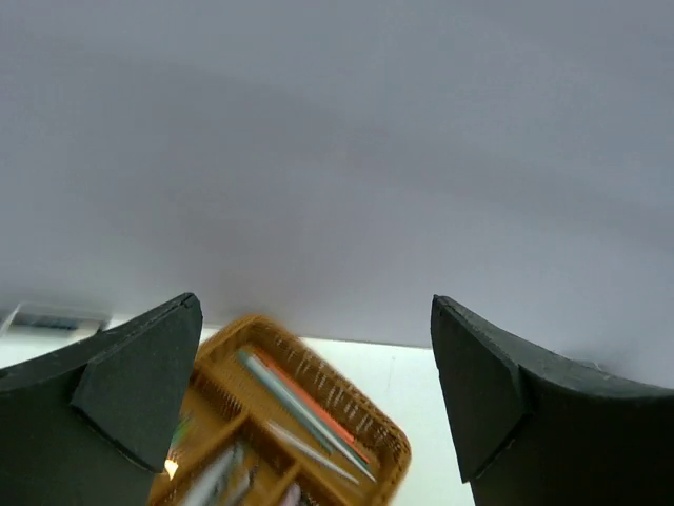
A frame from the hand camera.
**Question:** distance camera point (594, 25)
Answer in a sentence.
**Answer:** The photo places point (594, 25) at a depth of 42.2 cm.

**Question:** What's the camera's distance to point (323, 334)? Answer in a sentence.
**Answer:** Seen from the camera, point (323, 334) lies at a depth of 68.2 cm.

**Question:** Does the camera see point (134, 36) from a shorter distance than point (98, 144)? Reply YES or NO.
**Answer:** YES

**Question:** Distance, point (98, 144) to point (215, 187)? Answer in a sentence.
**Answer:** The vector from point (98, 144) to point (215, 187) has a length of 12.1 cm.

**Question:** Depth of point (246, 330) from the viewer? Answer in a sentence.
**Answer:** The distance between the lens and point (246, 330) is 58.6 cm.

**Question:** As seen in the photo, which lies farther from the camera: point (349, 237) or point (215, 187)? Answer in a sentence.
**Answer:** Between point (349, 237) and point (215, 187), the greater distance from the camera belongs to point (349, 237).

